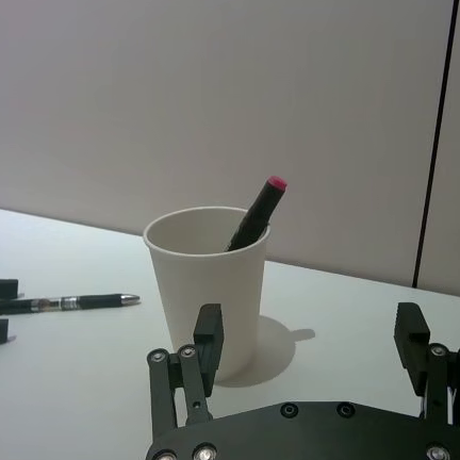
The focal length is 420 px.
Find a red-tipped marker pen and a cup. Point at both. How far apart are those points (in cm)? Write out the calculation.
Red-tipped marker pen: pixel (256, 220), depth ≈ 29.3 cm
Cup: pixel (197, 274), depth ≈ 25.8 cm
Gap in the image plane ≈ 4.8 cm
Depth gap = 29.3 − 25.8 = 3.5 cm
Total distance = √(gap in the image plane² + depth gap²) = √(4.8² + 3.5²) = 5.9 cm
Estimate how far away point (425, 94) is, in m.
0.370
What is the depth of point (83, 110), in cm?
51.1
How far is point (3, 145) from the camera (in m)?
0.584
